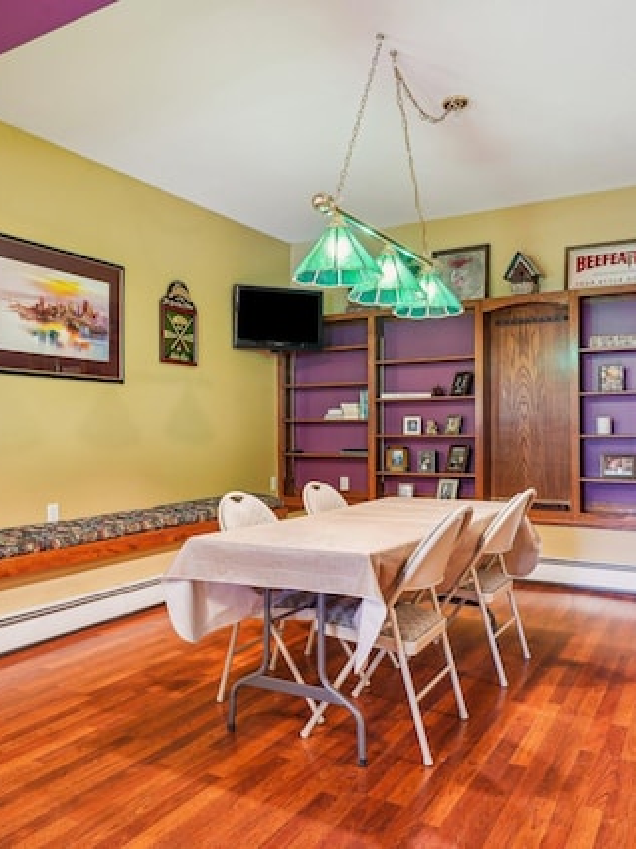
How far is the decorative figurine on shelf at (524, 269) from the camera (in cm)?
524.2
